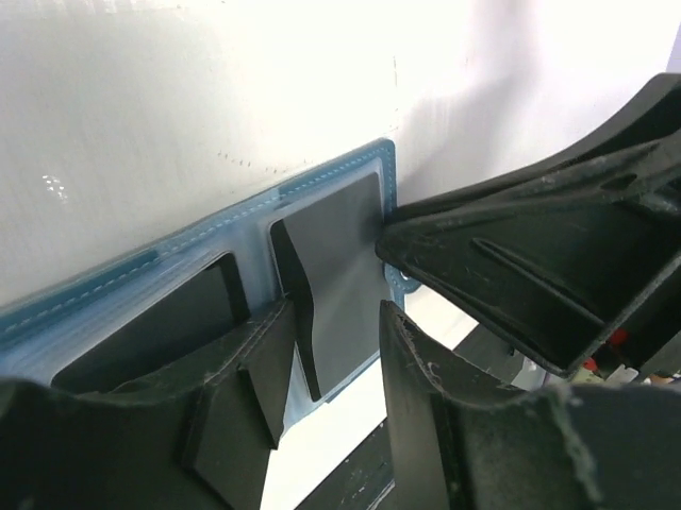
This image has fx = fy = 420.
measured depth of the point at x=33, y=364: 0.097 m
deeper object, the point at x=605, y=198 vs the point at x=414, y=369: The point at x=605, y=198
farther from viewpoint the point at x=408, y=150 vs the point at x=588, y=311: The point at x=408, y=150
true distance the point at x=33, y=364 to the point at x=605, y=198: 0.158 m
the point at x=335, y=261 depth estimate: 0.163 m
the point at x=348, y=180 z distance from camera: 0.155 m
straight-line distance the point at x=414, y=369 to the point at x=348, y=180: 0.090 m
